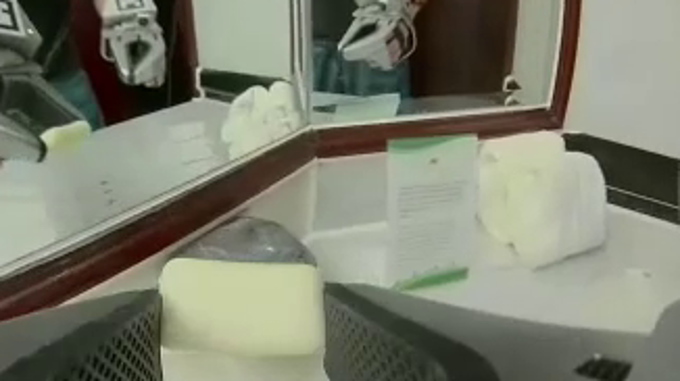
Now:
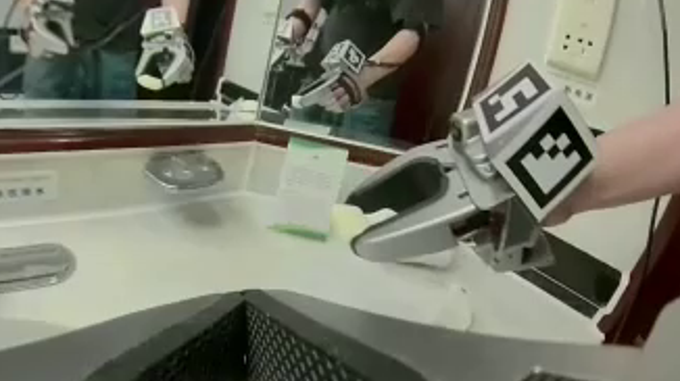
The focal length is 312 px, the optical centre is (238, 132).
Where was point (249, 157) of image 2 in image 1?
[309, 185]
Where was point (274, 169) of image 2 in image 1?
[358, 193]
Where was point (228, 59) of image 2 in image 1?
[199, 44]
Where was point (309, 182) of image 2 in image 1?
[432, 202]
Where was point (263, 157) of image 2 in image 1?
[329, 176]
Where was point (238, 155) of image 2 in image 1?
[295, 190]
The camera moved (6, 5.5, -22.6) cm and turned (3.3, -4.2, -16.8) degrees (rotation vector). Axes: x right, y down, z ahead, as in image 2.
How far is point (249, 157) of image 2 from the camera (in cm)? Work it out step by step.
In image 1: (309, 185)
Lens distortion: small
Corrected for the turn = (309, 185) rotated by (-3.3, 4.2, 16.8) degrees = (313, 227)
Disparity in y = 227 - 157 = 70 px
Pixels from centre = 227 - 132 = 95 px
Depth = (focal length * move down - pixels from centre * move ahead) / disparity = (312 * 5.5 - 95 * (-22.6)) / 70 = (1716 - (-2147)) / 70 = 3863 / 70 = 55.2 cm
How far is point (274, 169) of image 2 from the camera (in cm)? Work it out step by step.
In image 1: (358, 193)
Lens distortion: small
Corrected for the turn = (358, 193) rotated by (-3.3, 4.2, 16.8) degrees = (360, 251)
Disparity in x = 360 - 274 = 86 px
Pixels from centre = 360 - 238 = 122 px
Depth = (focal length * move right - pixels from centre * move ahead) / disparity = (312 * 6 - 122 * (-22.6)) / 86 = (1872 - (-2757.2)) / 86 = 4629.2 / 86 = 53.8 cm
